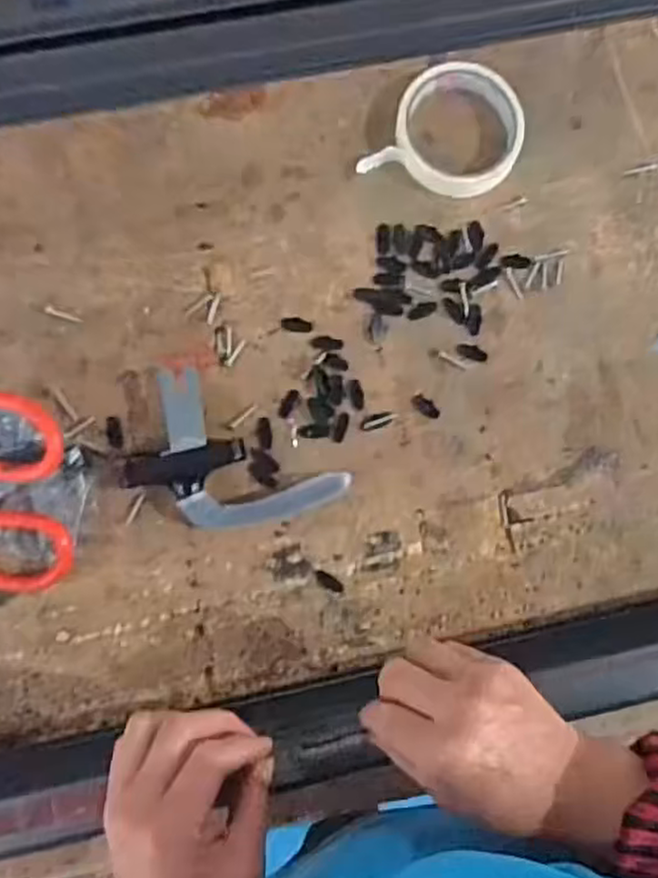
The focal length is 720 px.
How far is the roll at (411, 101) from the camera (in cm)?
52.9
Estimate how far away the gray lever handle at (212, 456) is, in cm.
50.5
